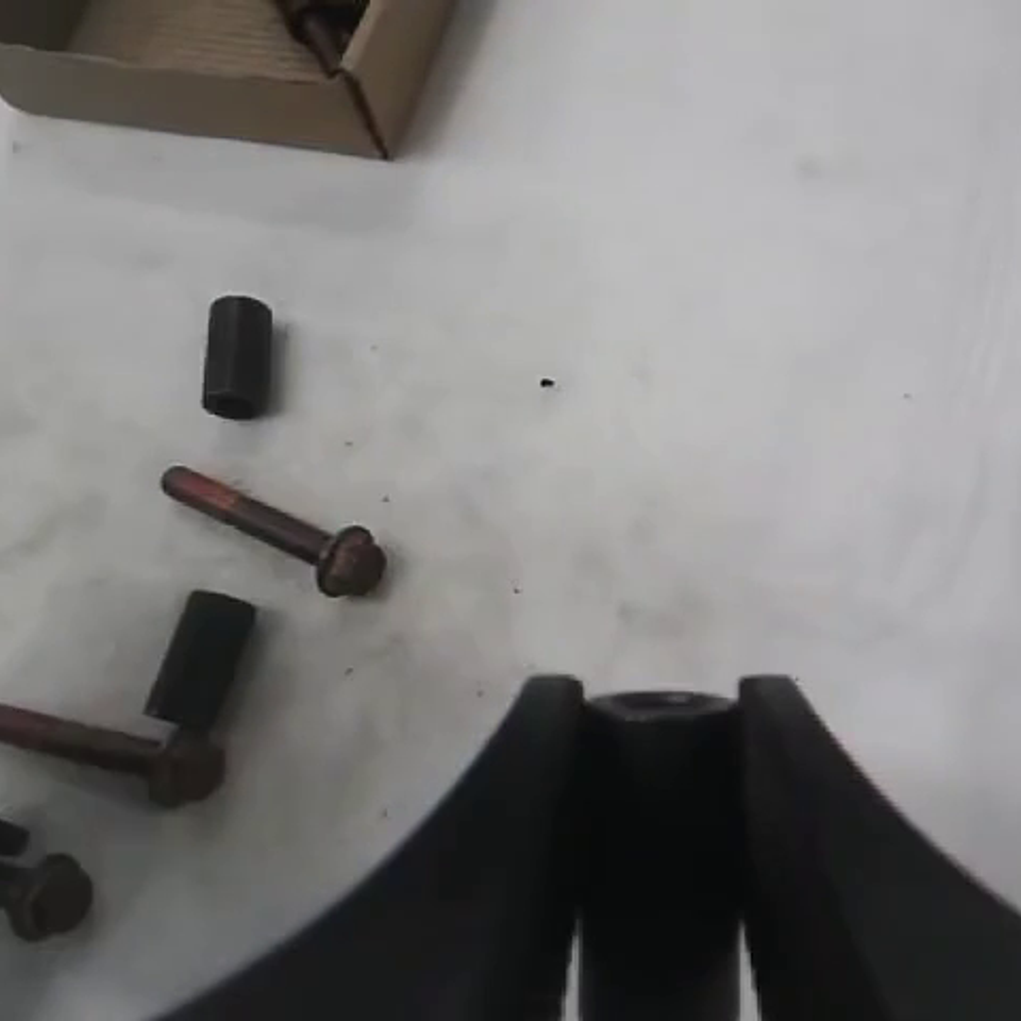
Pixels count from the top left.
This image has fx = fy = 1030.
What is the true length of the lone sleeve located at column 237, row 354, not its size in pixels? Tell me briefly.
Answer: Approximately 38 millimeters.
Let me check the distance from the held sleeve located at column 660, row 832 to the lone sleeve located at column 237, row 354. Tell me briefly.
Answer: 254 millimeters
